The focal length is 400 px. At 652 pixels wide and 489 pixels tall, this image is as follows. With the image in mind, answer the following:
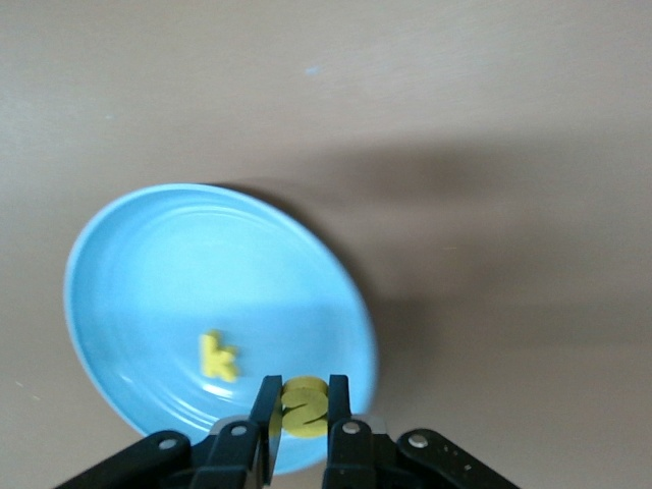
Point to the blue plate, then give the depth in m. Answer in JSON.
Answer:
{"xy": [153, 265], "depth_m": 0.246}

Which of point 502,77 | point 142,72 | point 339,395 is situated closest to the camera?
point 339,395

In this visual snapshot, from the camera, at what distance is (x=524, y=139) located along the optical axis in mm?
187

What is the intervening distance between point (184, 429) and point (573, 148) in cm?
29.3

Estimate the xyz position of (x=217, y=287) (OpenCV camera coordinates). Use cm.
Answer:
(-6.9, 2.4, 24.3)

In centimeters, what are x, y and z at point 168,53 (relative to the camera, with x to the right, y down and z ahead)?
(-8.6, -10.5, 21.0)

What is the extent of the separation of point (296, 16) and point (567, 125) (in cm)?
13.9

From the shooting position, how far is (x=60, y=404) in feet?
1.051

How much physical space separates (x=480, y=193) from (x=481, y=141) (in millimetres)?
26

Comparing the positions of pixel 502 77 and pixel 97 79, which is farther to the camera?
pixel 97 79

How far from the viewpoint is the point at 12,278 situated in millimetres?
287

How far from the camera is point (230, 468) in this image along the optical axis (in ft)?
0.304

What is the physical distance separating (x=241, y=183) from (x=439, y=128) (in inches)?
4.36

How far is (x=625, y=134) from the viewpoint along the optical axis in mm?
178

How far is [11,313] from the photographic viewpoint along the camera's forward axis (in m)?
0.298

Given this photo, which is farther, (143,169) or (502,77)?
(143,169)

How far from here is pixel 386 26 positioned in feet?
0.606

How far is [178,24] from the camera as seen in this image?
20.4 centimetres
